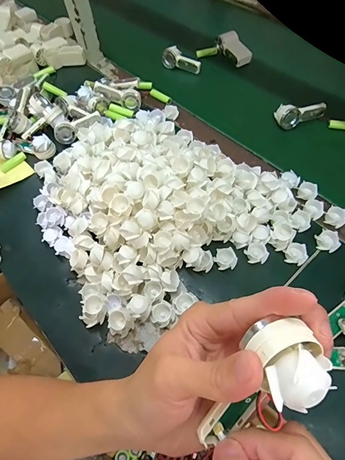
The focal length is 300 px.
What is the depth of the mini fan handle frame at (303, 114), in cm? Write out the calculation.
Opposite edges: (273, 115), (324, 113)
Real size ≈ 9.5 cm
Size in the image = √((324 - 273)² + (115 - 113)²) = 51 px
Depth = focal length × real size / size in the image = 300 × 9.5 / 51 = 55.9 cm
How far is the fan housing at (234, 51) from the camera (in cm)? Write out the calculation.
Opposite edges: (221, 34), (246, 65)
Real size ≈ 9.0 cm
Size in the image = √((246 - 221)² + (65 - 34)²) = 40 px
Depth = focal length × real size / size in the image = 300 × 9.0 / 40 = 67.5 cm
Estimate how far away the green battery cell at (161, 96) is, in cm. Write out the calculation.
Opposite edges: (150, 91), (170, 102)
Real size ≈ 4.9 cm
Size in the image = √((170 - 150)² + (102 - 91)²) = 23 px
Depth = focal length × real size / size in the image = 300 × 4.9 / 23 = 63.9 cm
